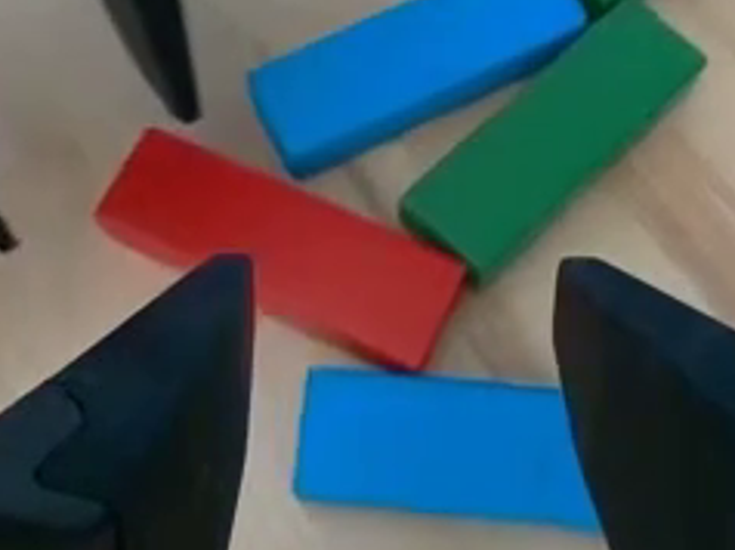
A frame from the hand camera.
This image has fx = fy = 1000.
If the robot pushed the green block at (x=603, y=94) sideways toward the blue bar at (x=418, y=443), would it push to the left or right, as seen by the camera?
Left.

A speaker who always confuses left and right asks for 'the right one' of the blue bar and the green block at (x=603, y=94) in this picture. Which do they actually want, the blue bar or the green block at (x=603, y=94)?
The blue bar.

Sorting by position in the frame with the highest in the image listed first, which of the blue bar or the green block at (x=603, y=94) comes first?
The green block.

